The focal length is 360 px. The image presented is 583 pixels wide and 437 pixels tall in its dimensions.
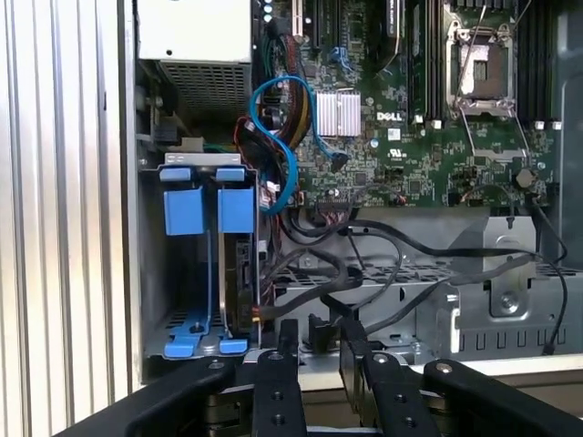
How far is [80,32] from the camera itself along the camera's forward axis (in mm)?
349

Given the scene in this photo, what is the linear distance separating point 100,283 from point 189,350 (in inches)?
7.98

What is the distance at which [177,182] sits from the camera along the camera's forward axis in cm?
21.5

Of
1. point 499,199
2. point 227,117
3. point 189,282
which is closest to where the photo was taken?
point 227,117

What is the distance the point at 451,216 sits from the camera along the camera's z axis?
0.389m

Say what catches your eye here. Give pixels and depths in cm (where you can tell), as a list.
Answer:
- disk wire (316, 334)
- dark disk (241, 283): 22.3 cm

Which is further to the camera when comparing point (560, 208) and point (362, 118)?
point (560, 208)

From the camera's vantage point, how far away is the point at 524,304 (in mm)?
301

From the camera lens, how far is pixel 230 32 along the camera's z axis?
20.3cm

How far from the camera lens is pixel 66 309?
35.8cm

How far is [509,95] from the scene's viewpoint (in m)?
0.376

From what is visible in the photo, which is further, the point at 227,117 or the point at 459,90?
the point at 459,90

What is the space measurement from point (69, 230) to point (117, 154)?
0.089 metres

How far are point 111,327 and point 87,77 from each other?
25.0 cm

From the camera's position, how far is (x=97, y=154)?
355 mm

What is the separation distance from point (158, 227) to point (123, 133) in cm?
7.7

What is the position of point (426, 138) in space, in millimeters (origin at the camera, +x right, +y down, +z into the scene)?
(138, -87, 370)

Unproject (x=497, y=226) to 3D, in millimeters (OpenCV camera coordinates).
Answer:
(170, 3, 297)
